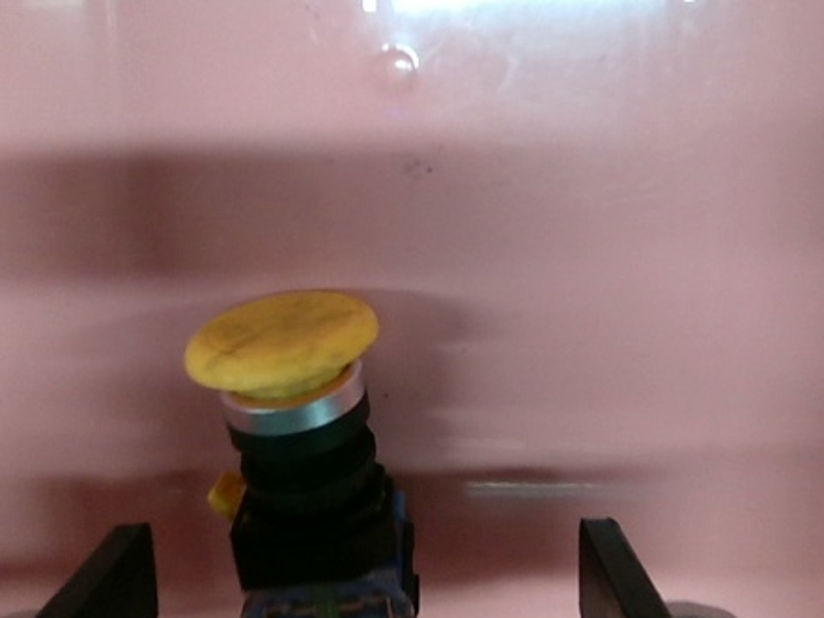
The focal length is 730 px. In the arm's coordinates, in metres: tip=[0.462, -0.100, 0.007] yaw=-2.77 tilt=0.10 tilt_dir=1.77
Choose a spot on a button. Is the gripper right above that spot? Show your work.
Button: at (303, 475)
Where the gripper would land: (367, 534)
Error right in the picture ≈ -0.011 m
Error up in the picture ≈ 0.022 m
Picture right, in the arm's axes = (cos(yaw), sin(yaw)) = (cos(-2.77), sin(-2.77)) = (-0.932, -0.363)
Picture up, in the arm's axes = (-sin(yaw), cos(yaw)) = (0.363, -0.932)
Move = error right × picture right + error up × picture up = -0.011 × (-0.932, -0.363) + 0.022 × (0.363, -0.932) = (0.018, -0.017) m
Target = tip + move = (0.462, -0.100) + (0.018, -0.017) = (0.480, -0.117) m
Length of the move = √(0.018² + (-0.017)²) = 0.025 m
Lined up (within 0.02 m)? 0.025 ≥ 0.02, so no
